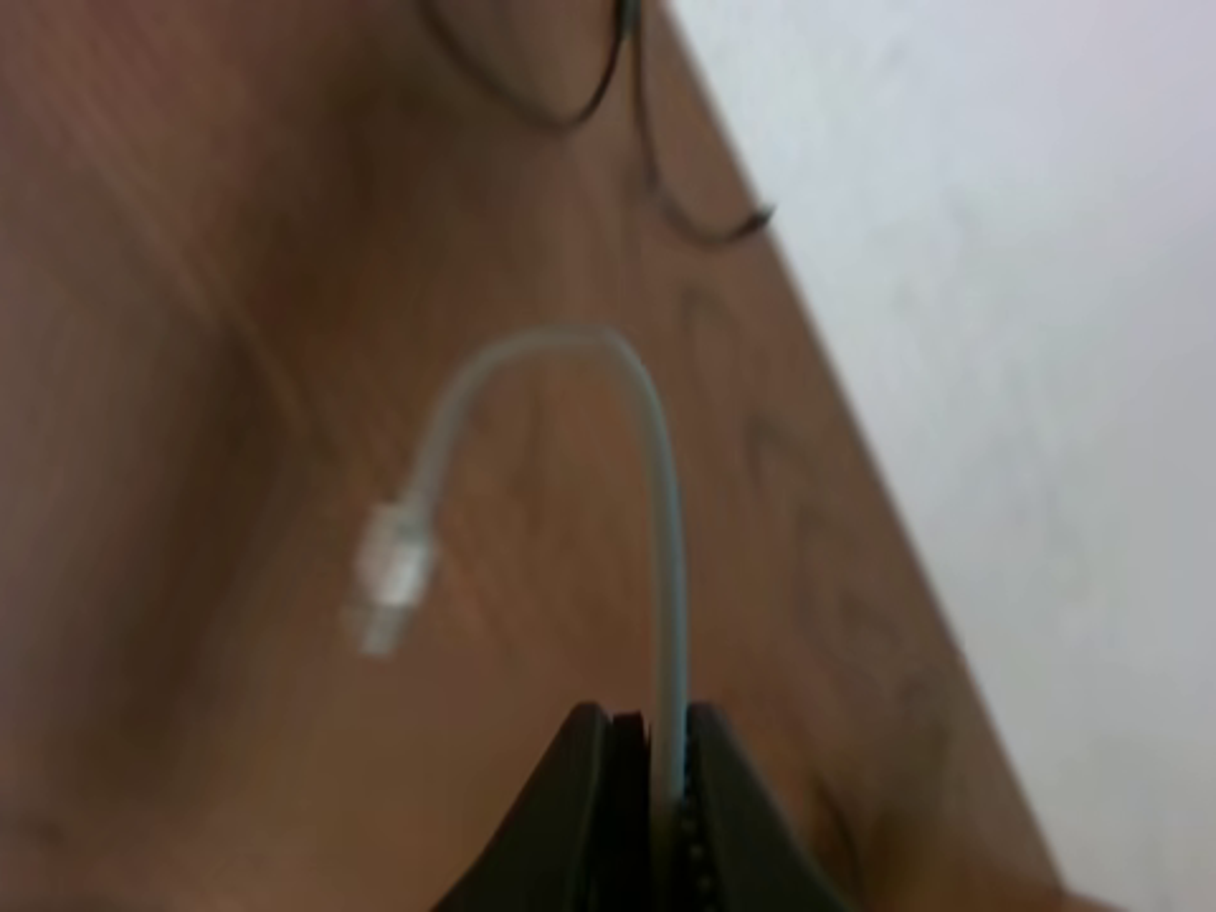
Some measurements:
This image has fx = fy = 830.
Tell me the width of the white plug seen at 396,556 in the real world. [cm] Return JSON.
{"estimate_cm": 3.9}
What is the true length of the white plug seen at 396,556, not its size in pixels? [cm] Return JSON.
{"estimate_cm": 7.4}
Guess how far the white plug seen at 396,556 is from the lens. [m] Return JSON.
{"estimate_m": 0.426}
